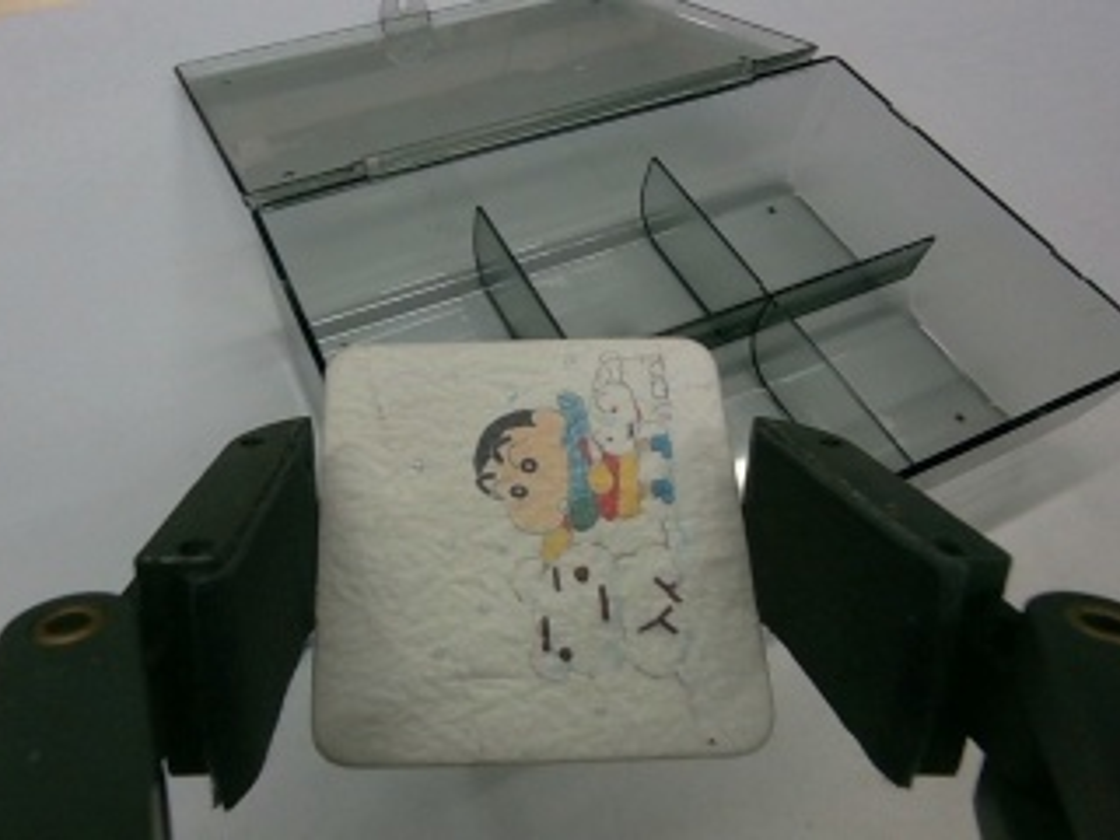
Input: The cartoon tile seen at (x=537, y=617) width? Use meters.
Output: About 0.052m
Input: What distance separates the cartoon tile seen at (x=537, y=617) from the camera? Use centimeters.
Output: About 9.1cm
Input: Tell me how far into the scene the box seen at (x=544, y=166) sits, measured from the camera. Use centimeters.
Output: About 22.3cm
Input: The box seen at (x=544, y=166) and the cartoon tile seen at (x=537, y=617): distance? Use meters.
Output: About 0.165m
